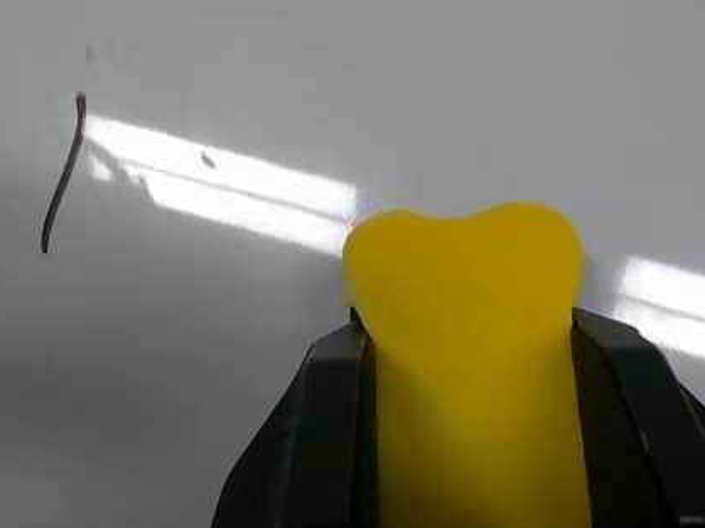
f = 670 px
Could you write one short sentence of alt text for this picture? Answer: A yellow object sits between dark gripper fingers in front of a shiny pale surface with a dark curved mark.
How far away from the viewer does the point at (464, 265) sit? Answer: about 9.3 cm
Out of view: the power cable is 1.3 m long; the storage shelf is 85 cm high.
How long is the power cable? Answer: 1.3 m
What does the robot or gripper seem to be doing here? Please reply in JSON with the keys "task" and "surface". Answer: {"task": "holding a yellow object over a marked surface, possibly to wipe it", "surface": "glossy, whitish-grey"}
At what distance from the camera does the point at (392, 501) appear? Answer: about 8.2 cm
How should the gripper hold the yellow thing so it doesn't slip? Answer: Firmly, from both sides
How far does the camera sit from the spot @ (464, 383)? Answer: about 8.6 cm
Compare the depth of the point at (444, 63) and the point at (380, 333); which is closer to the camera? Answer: the point at (380, 333)
